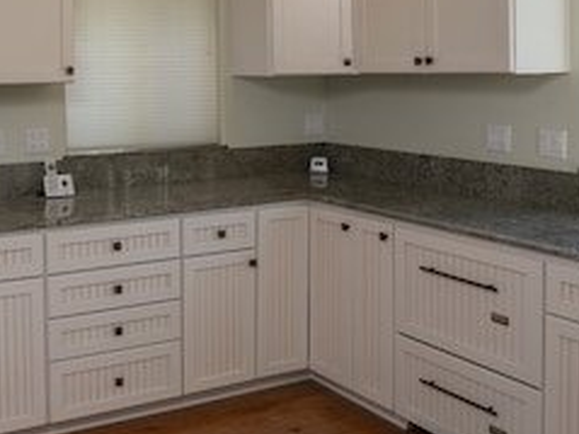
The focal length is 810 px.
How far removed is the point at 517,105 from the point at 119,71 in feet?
5.89

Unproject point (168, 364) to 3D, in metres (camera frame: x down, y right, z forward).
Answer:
(0.61, -0.51, 3.42)

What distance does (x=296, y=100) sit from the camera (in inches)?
169

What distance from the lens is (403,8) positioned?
3.48 meters

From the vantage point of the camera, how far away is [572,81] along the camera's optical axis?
323 centimetres

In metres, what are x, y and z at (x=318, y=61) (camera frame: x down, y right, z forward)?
(-0.73, 0.13, 3.77)

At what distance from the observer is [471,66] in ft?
10.6

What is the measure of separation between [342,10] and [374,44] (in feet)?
0.79

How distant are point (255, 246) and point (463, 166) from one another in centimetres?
98

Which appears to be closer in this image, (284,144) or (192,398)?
(192,398)

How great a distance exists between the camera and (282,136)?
428cm

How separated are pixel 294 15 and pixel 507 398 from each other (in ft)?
6.06

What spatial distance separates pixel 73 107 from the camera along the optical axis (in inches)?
145

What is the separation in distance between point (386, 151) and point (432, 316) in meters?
1.13

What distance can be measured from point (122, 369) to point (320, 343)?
908 millimetres

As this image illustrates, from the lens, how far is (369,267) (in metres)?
3.42

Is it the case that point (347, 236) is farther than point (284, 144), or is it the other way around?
point (284, 144)

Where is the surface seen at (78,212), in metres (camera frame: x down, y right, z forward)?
(-0.02, -0.86, 3.21)

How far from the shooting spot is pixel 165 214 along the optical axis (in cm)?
328

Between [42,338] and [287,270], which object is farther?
[287,270]

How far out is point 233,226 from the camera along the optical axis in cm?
348
